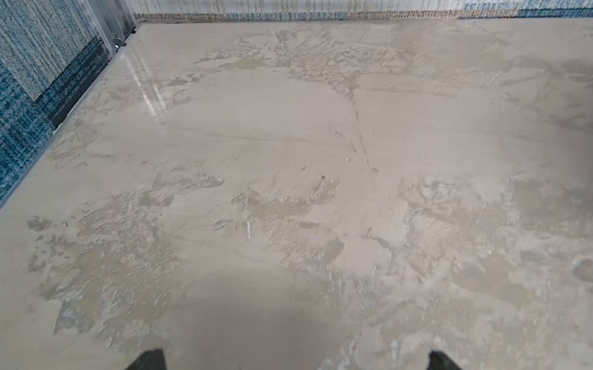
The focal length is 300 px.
the point at 175,178 depth from viewpoint - 22.9 cm
distance camera to the point at 394,88 - 28.0 cm
the point at 221,304 camera depth - 17.0 cm
how much farther the point at 506,21 is than the point at 90,248 - 14.3 cm
the point at 452,164 depth estimate - 22.2 cm
